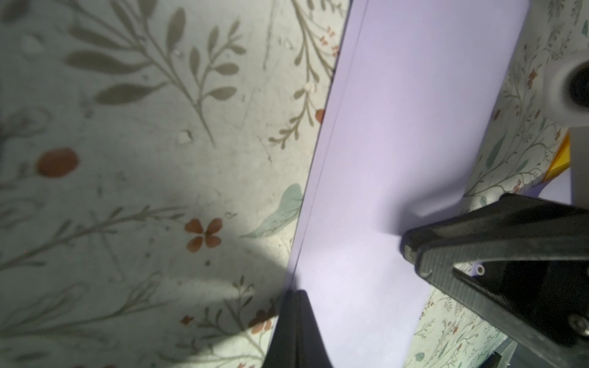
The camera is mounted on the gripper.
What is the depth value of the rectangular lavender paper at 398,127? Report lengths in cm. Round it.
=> The depth is 9 centimetres.
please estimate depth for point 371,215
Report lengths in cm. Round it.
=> It's roughly 10 centimetres from the lens.
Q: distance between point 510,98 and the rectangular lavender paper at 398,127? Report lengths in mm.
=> approx 132 millimetres
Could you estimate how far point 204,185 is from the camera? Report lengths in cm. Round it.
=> I'd say 6 centimetres.
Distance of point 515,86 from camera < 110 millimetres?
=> nope
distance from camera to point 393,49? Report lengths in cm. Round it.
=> 8 centimetres from the camera.
